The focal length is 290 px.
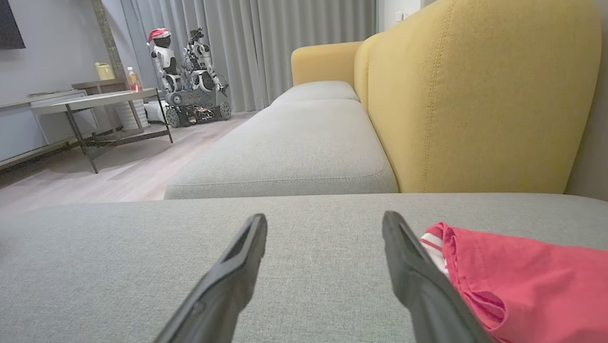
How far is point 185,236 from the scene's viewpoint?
0.361 m

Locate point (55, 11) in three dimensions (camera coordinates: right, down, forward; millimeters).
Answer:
(-2219, -1423, 2713)

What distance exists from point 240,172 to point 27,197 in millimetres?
1775

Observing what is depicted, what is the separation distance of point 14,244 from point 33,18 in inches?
122.38

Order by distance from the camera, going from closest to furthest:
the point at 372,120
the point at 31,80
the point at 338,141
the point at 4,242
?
the point at 4,242 → the point at 338,141 → the point at 372,120 → the point at 31,80

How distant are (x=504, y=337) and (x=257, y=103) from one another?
3910mm

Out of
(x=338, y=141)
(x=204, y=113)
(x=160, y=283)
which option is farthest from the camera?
(x=204, y=113)

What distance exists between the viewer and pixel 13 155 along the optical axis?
6.579 feet

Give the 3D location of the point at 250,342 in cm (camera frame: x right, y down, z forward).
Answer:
(-4.0, 12.9, 20.7)

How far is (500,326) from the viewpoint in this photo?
0.150 m

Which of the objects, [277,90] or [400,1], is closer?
[400,1]

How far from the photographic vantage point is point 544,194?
1.381 feet

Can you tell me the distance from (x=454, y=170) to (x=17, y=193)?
2.394m

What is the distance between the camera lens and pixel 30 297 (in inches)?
11.22

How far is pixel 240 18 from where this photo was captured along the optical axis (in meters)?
3.560

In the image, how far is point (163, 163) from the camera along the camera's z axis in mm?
2030

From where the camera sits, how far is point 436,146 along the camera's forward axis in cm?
53.2

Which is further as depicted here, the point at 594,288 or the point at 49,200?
the point at 49,200

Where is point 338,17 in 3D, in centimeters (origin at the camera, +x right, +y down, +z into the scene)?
(39.7, -175.7, 344.1)

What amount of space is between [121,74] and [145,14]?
0.975m

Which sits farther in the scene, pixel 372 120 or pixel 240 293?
pixel 372 120

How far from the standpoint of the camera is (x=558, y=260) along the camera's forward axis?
0.687 feet

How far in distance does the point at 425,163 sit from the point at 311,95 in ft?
4.785
